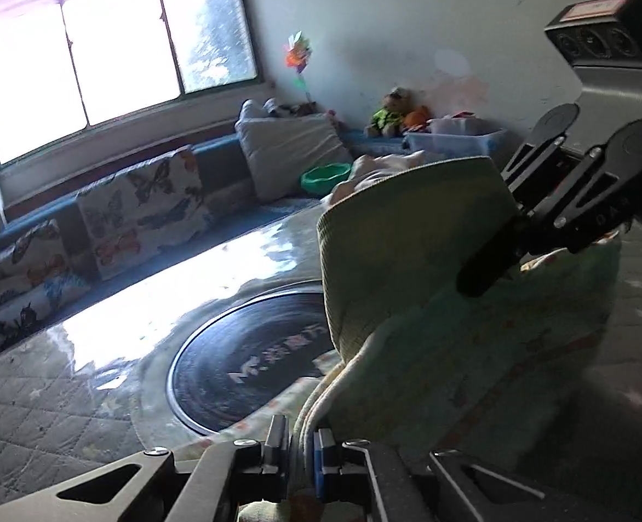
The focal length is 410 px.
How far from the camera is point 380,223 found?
6.82 inches

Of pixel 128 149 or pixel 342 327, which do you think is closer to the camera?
pixel 342 327

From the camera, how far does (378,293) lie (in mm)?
181

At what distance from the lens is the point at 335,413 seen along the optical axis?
0.14m

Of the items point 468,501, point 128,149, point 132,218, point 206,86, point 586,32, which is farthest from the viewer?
point 206,86

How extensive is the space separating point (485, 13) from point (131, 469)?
2.13 metres

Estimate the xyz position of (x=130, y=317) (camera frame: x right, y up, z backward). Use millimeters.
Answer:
(-262, -71, -516)

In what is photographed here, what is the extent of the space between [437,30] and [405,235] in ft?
6.92

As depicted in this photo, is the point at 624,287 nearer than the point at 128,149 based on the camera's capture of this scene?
Yes

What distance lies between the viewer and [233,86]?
284.6 centimetres

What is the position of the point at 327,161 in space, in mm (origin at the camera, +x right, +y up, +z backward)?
(40, 548, -2193)

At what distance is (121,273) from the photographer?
5.350 ft

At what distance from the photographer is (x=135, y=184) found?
1.73m

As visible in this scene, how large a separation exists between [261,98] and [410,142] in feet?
4.94

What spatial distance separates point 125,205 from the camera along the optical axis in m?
1.70

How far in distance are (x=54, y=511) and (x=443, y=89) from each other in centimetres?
224.7

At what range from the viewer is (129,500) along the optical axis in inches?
2.42

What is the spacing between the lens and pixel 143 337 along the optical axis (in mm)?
462

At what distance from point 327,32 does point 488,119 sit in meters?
1.22

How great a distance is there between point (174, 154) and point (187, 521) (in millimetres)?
1991

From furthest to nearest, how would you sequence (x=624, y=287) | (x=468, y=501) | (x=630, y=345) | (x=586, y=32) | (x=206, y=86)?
(x=206, y=86) → (x=624, y=287) → (x=630, y=345) → (x=586, y=32) → (x=468, y=501)

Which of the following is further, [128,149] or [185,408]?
[128,149]

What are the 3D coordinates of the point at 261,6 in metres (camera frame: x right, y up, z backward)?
(-0.421, 1.989, -2.676)
